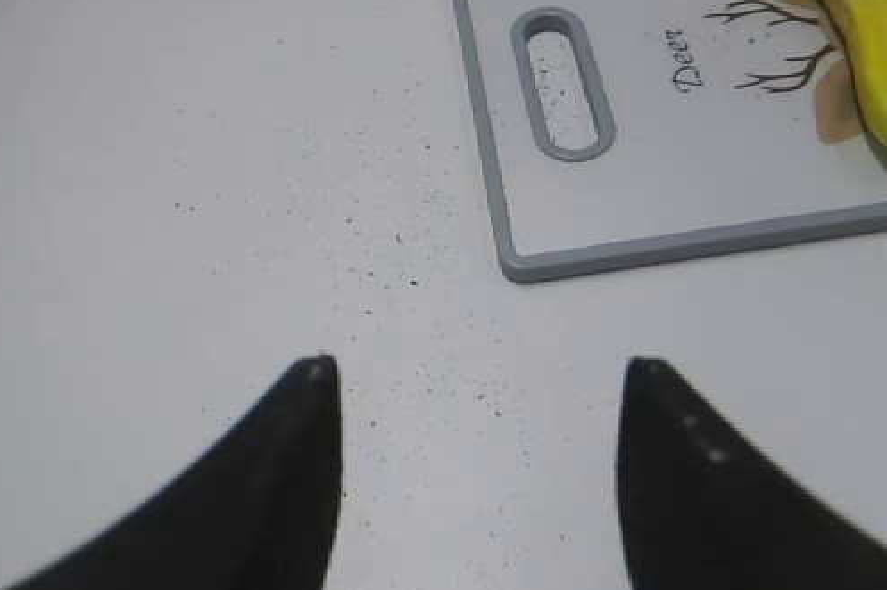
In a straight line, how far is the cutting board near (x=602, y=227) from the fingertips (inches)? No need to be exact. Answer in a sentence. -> Measured at the fingertips, my distance to the cutting board near (x=602, y=227) is 12 inches.
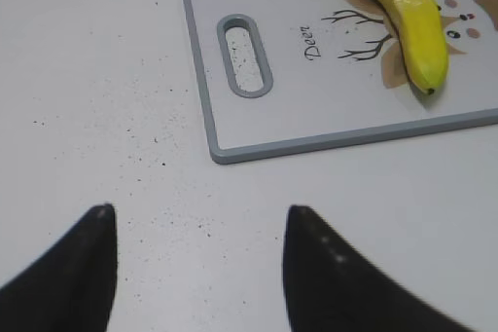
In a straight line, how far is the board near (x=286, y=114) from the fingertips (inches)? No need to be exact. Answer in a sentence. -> Measured at the fingertips, my distance to the board near (x=286, y=114) is 12 inches.
